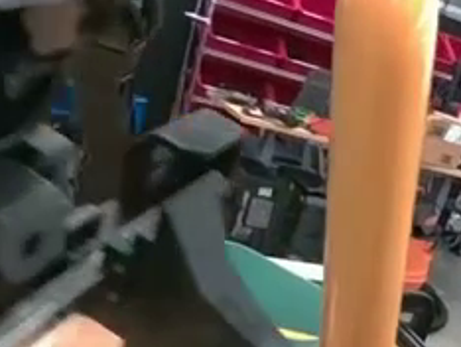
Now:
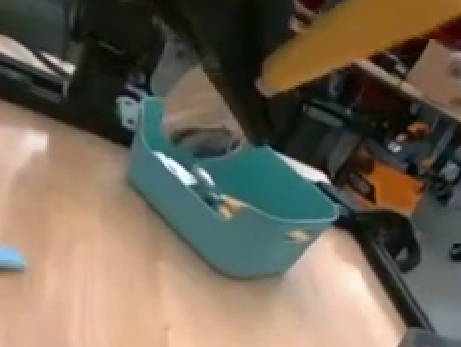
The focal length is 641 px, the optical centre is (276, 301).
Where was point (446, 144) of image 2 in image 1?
[445, 199]
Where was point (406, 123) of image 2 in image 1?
hidden
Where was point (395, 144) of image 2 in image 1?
hidden
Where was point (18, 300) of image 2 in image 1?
out of view
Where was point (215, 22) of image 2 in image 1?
moved
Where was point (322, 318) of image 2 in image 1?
out of view
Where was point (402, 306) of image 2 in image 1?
out of view
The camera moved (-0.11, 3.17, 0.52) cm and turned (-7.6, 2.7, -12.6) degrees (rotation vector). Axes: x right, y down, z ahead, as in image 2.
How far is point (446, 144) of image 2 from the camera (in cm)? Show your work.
Match in image 1: (445, 199)
Lens distortion: small
With the camera's turn undone = (445, 199) rotated by (7.6, -2.7, 12.6) degrees = (445, 149)
Shift in y = 149 − 144 = 5 px, too small to triangulate
Depth by eye ≈ 360.5 cm
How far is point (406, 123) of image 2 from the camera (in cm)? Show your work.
Match in image 1: hidden, so can't triangulate
Depth by eye ≈ 352.0 cm
